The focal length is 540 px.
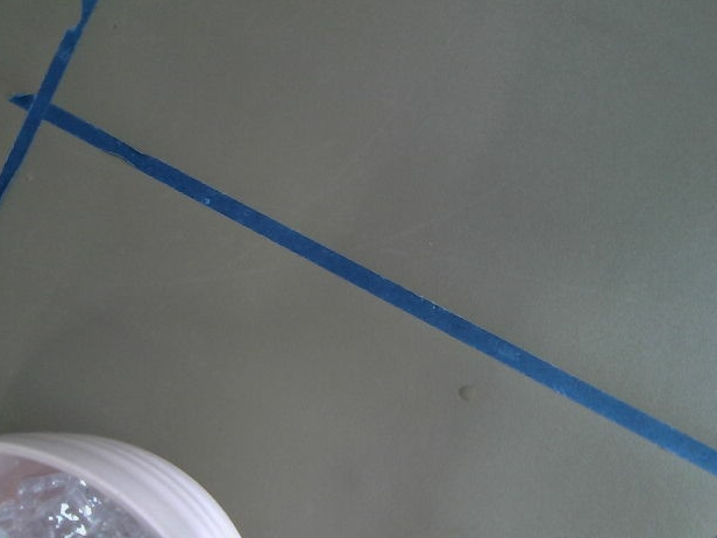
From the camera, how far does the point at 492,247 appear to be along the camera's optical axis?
0.253m

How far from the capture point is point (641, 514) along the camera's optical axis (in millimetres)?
241

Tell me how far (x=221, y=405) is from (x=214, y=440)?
0.018 metres

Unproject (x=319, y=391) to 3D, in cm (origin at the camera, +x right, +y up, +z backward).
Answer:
(-1.9, -6.1, -26.6)

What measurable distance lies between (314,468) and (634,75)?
0.239 m

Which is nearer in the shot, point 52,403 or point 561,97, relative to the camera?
point 561,97

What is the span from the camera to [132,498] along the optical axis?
180mm

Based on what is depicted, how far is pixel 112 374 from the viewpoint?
284 millimetres

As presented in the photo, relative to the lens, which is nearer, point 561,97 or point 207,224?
point 561,97

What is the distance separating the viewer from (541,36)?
0.825 feet

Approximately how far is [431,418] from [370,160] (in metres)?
0.128

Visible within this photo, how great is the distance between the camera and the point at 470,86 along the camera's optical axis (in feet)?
0.841

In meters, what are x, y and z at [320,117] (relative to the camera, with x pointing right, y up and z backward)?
(-0.019, 0.076, -0.268)

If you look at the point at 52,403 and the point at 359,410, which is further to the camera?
the point at 52,403

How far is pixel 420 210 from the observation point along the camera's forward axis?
259mm

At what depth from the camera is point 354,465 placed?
0.262m

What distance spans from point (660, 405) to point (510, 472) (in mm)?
73

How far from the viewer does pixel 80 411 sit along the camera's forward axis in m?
0.286

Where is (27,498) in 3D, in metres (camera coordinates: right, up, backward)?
(-0.156, -0.109, -0.253)

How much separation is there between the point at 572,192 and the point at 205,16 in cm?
20.4

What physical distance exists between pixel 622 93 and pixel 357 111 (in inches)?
4.82
